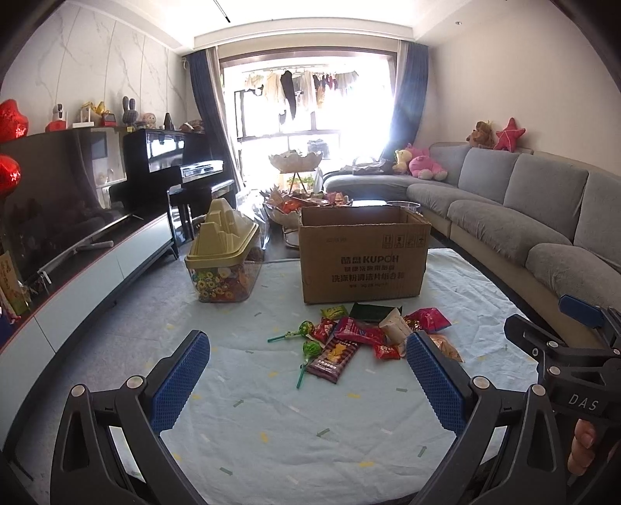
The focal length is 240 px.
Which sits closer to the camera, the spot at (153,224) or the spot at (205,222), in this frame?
The spot at (205,222)
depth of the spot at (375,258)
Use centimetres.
40.1 centimeters
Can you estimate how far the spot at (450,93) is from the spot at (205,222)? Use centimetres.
314.4 centimeters
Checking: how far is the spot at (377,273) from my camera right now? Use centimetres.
41.4 centimeters
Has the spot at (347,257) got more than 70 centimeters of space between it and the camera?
No
